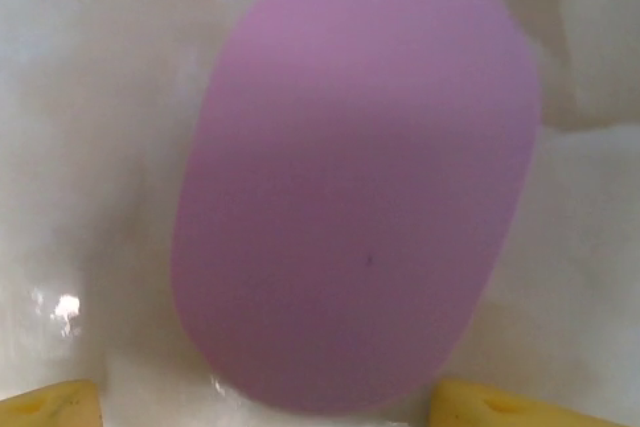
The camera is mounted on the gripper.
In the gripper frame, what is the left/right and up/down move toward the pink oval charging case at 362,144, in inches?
Right by 0.6 inches, up by 1.8 inches.
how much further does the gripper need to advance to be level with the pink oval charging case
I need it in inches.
0.5 inches.
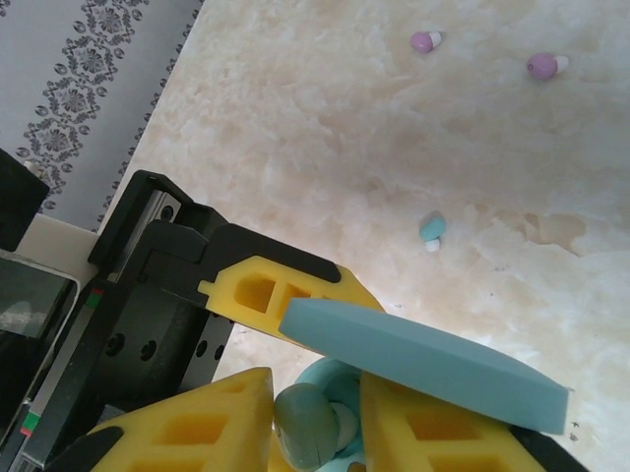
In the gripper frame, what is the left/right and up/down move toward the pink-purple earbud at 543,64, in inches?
Right by 6.8 inches, up by 2.6 inches.
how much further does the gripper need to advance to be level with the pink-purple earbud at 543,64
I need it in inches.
9.8 inches.
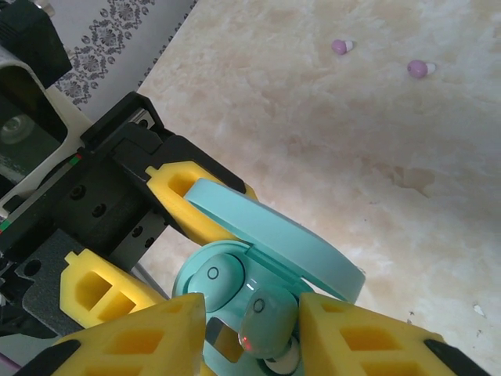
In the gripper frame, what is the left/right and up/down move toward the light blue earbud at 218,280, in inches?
Left by 0.5 inches, up by 0.1 inches.
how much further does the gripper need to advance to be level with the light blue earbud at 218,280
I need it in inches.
0.4 inches.
